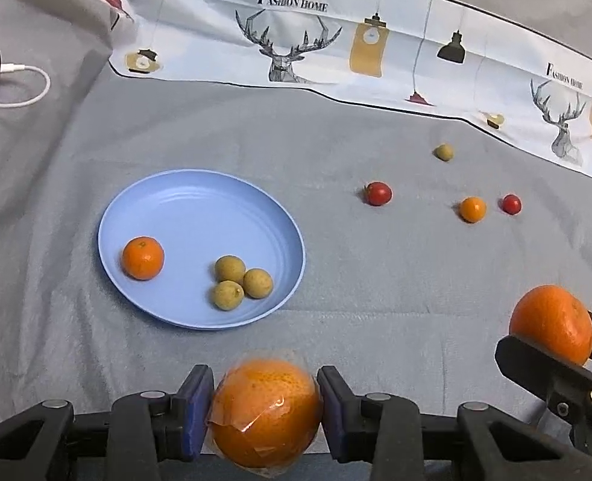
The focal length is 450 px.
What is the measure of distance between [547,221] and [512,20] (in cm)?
41.1

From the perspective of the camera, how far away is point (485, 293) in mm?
503

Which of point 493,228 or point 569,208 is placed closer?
point 493,228

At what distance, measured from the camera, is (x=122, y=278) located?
37.4cm

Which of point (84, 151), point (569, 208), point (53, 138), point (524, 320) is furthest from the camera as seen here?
point (569, 208)

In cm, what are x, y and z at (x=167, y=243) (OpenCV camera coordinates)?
(-12.4, 0.2, 42.0)

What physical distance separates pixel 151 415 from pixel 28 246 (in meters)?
0.351

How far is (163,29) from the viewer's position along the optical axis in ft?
2.205

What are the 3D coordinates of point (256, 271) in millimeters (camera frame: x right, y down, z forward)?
(-36, 28, 403)

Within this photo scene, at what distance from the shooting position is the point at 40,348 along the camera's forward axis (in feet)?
1.040

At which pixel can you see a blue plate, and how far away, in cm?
(184, 202), 46.0 cm

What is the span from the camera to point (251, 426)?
110mm

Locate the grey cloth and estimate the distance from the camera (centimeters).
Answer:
(371,251), 50.0 centimeters

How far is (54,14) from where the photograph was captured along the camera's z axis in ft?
1.354

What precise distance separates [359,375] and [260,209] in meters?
0.200

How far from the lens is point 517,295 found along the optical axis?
0.518 metres

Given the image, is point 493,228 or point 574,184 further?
point 574,184

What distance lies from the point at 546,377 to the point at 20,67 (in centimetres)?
41.0

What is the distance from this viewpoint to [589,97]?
0.839m
